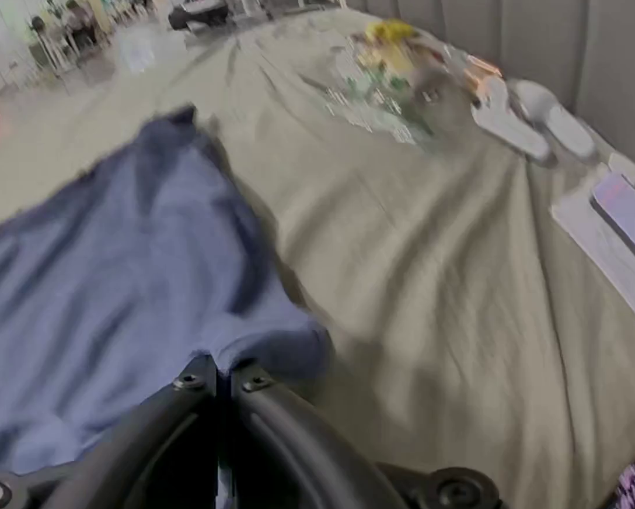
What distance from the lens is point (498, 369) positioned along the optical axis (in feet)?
0.694

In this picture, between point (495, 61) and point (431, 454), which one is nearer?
point (431, 454)

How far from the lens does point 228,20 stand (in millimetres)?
3090

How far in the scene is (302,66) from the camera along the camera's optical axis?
0.558m

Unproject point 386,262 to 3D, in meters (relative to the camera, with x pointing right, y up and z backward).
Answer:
(0.057, -0.007, -0.276)

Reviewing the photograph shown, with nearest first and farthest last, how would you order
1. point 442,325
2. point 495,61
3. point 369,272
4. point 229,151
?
point 442,325 < point 369,272 < point 229,151 < point 495,61

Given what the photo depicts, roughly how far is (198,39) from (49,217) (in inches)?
117.98

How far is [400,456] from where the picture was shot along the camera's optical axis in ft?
0.607

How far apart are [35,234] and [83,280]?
0.515 feet

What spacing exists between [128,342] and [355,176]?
27.3 cm

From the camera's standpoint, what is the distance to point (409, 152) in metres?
0.364

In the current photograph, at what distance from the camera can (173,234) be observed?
0.987ft

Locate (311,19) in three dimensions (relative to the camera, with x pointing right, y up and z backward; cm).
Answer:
(2.2, 66.8, -80.6)

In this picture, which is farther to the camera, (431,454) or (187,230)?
(187,230)

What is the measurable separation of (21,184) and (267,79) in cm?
51.8

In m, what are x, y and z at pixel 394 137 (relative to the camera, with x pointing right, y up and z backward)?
(0.099, 0.137, -0.385)

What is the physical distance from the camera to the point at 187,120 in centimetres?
43.0

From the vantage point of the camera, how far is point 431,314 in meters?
0.243

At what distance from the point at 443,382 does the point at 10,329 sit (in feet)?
1.350

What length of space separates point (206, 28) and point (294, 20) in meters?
3.066

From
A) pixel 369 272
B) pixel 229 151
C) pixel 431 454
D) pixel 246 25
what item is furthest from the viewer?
pixel 246 25

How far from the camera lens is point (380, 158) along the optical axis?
362mm
